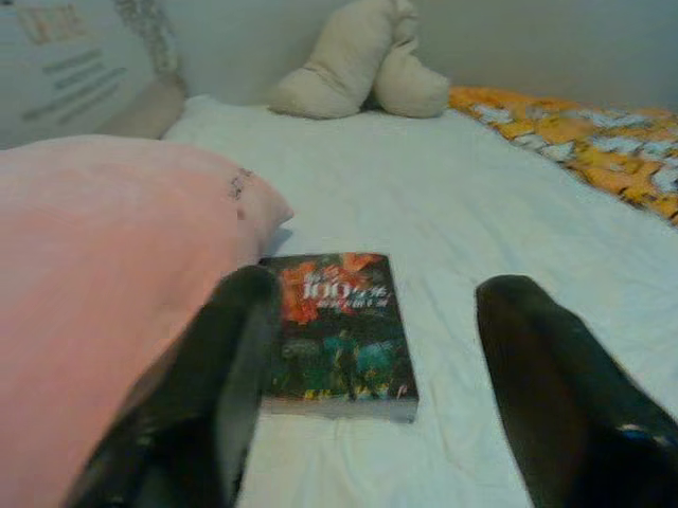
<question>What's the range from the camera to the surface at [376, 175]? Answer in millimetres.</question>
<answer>approx. 753 millimetres</answer>
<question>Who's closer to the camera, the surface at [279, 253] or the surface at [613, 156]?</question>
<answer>the surface at [279, 253]</answer>
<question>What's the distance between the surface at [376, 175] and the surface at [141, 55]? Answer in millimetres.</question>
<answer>approx. 604 millimetres</answer>
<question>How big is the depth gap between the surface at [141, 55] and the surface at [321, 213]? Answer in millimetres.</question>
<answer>approx. 330 millimetres</answer>
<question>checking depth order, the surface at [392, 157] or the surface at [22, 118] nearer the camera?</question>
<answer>the surface at [22, 118]</answer>
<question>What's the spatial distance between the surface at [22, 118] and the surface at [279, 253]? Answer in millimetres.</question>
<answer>approx. 337 millimetres</answer>
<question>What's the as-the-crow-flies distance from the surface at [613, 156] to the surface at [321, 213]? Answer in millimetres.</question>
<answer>approx. 689 millimetres</answer>
